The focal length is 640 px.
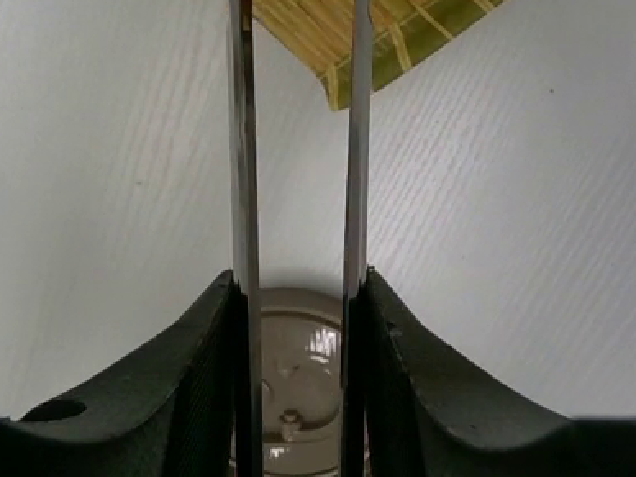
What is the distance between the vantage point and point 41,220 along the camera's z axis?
0.987ft

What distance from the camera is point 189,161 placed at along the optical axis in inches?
11.23

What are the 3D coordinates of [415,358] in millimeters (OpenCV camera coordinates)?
(14, 17, 95)

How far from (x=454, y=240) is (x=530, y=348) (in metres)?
0.069

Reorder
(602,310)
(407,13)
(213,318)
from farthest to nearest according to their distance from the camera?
1. (602,310)
2. (407,13)
3. (213,318)

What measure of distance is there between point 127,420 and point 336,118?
0.717 feet

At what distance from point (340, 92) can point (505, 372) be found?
6.58 inches

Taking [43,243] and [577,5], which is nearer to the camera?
[577,5]

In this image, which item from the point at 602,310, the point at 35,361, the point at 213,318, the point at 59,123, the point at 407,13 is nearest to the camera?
the point at 213,318

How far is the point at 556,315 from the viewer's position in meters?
0.306

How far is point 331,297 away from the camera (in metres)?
0.307

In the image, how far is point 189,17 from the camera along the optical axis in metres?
0.260

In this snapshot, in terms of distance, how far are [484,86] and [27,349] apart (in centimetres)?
25.8

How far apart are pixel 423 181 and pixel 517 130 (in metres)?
0.045

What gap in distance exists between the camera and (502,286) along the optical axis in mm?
301

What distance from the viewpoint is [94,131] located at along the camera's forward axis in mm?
282

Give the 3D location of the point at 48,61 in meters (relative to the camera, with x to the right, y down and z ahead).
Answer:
(-0.116, -0.076, 0.270)

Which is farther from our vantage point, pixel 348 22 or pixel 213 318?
pixel 348 22

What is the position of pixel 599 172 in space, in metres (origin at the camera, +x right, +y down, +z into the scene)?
(0.122, -0.029, 0.277)

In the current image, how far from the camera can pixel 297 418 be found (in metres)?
0.330

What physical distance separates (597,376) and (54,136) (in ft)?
0.920

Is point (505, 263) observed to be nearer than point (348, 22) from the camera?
No

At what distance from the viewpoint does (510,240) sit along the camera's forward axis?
0.292 metres
